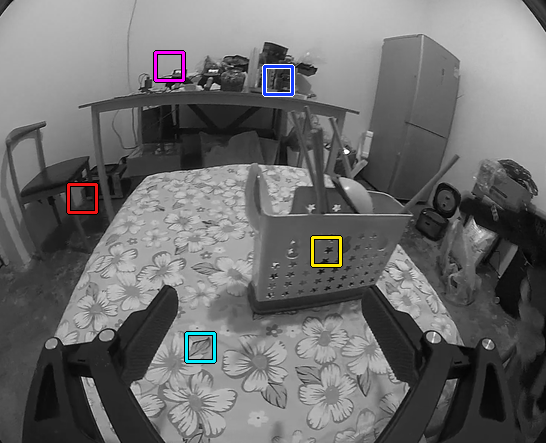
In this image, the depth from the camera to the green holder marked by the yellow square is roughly 0.24 meters.
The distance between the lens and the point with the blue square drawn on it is 1.13 meters.
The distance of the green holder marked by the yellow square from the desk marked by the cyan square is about 0.17 meters.
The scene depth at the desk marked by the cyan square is 0.21 meters.
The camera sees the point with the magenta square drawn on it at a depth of 1.58 meters.
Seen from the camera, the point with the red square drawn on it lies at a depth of 1.30 meters.
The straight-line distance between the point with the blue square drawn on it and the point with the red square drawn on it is 1.63 meters.
